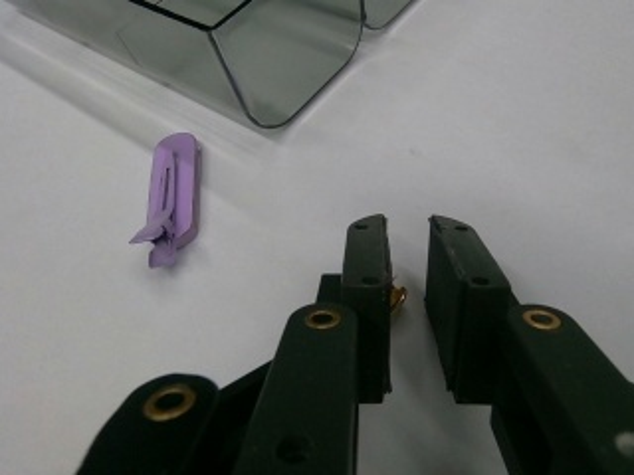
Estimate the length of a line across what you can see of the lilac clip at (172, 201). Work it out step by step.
Physical span ~ 1.7 cm
Edge pixels: (149, 195), (199, 208)
Span in pixels = sqrt((199 - 149)**2 + (208 - 195)**2) = 52 px
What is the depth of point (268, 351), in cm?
11.2
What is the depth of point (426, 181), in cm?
13.3
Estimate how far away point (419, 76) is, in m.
0.157
